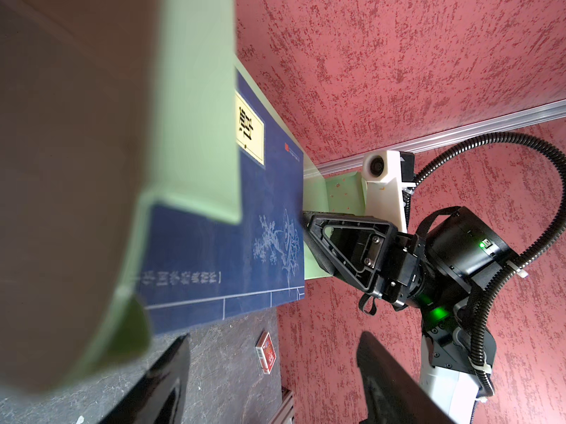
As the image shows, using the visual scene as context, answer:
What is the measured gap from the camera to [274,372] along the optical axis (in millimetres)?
757

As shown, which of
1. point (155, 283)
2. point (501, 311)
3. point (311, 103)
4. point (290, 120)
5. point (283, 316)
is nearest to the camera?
point (155, 283)

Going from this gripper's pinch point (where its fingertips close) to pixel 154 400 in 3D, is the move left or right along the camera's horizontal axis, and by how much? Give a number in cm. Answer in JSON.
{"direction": "left", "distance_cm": 3.2}

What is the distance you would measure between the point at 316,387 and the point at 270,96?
85.2cm

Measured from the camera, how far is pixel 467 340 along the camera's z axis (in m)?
0.261

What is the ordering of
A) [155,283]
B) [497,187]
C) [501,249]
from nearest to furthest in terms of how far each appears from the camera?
[155,283] → [501,249] → [497,187]

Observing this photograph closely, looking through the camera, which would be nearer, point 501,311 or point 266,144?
point 266,144

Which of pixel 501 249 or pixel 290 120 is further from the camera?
pixel 290 120

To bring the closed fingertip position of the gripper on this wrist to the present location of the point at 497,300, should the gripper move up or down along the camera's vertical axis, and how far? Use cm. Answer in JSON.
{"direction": "down", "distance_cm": 17.5}

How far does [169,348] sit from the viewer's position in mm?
84

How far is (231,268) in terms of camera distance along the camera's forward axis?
0.111 m

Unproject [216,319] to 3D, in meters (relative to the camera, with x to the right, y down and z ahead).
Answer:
(-0.028, 0.042, 0.100)

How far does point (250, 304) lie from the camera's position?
12.6cm

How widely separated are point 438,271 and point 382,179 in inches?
5.02

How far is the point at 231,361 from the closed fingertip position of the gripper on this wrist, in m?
0.568

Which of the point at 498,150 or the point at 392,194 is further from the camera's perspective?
the point at 498,150

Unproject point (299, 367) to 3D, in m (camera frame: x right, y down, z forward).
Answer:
(0.056, 0.512, 0.845)

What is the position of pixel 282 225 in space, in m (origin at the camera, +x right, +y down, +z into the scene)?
(-0.001, 0.009, 0.176)

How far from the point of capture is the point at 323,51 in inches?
16.66

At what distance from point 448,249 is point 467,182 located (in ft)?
2.060

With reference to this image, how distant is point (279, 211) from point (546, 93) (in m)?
0.837

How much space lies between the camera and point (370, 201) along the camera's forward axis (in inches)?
10.91

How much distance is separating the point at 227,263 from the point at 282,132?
0.406ft

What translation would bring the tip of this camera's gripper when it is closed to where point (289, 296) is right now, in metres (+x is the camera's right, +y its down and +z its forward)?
(0.009, 0.007, 0.081)

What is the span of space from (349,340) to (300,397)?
25.6 centimetres

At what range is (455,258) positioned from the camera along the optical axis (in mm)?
260

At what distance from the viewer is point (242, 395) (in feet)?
1.935
